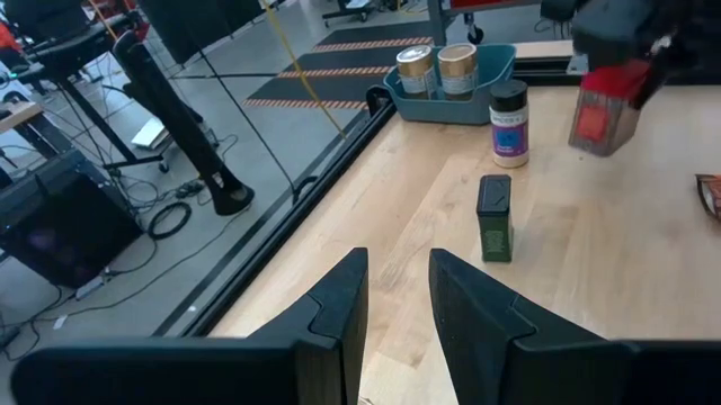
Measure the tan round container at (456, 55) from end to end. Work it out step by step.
Physical size: about 8.4 cm
Endpoints: (457, 44), (457, 99)
Apparent size = 99 - 44 = 55 px
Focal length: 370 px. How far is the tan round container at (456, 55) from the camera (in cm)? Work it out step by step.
Depth = focal length * physical size / apparent size = 370 * 8.4 / 55 = 56.5 cm
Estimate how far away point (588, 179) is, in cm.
45.0
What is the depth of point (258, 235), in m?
1.875
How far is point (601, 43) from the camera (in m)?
0.281
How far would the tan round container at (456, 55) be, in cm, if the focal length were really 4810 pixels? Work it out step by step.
Depth = focal length * physical size / apparent size = 4810 * 8.4 / 55 = 734.6 cm
